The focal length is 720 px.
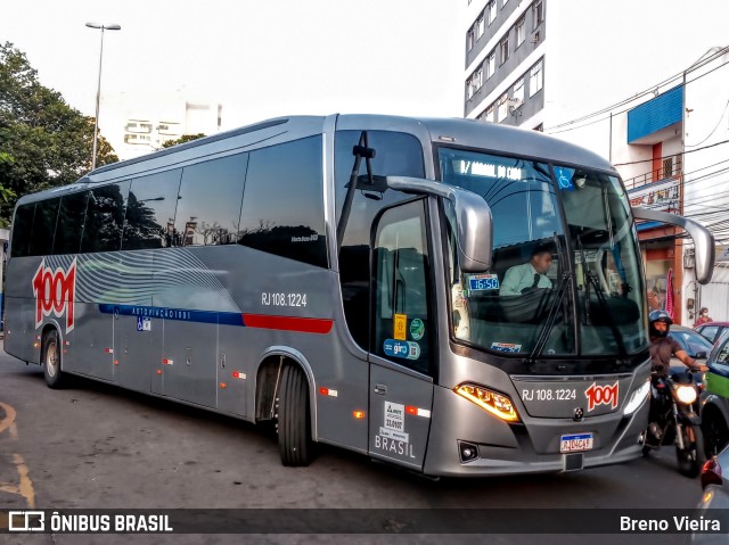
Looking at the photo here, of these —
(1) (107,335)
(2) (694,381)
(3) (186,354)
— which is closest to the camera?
(2) (694,381)

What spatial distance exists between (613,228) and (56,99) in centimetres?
3829

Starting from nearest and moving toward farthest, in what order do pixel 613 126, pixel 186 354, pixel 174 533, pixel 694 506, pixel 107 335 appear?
pixel 174 533 < pixel 694 506 < pixel 186 354 < pixel 107 335 < pixel 613 126

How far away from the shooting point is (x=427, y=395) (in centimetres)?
573

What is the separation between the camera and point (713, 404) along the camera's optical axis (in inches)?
292

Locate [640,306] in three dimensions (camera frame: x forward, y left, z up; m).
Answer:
(6.37, -2.45, -0.30)

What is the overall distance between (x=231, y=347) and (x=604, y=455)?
4.27 metres

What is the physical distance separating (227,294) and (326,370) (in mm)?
2105

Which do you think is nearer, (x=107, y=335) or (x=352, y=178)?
(x=352, y=178)

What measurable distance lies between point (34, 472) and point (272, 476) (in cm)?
227

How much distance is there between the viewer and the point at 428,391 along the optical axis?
5.72 metres

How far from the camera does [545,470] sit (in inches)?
221

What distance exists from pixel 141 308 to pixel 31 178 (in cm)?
2760

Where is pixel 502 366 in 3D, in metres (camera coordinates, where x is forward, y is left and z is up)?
(5.55, -1.07, -0.73)

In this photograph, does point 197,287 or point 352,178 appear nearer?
point 352,178

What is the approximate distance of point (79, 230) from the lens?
12172 mm

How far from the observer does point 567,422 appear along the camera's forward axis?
5.72 meters

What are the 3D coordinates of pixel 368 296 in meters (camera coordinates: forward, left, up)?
(6.41, -0.04, -0.21)

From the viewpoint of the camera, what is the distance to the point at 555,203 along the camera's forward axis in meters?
6.12

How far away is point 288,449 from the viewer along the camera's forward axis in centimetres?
730

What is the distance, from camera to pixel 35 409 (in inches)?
418

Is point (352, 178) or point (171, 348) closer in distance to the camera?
point (352, 178)

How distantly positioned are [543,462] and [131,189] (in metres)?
7.76
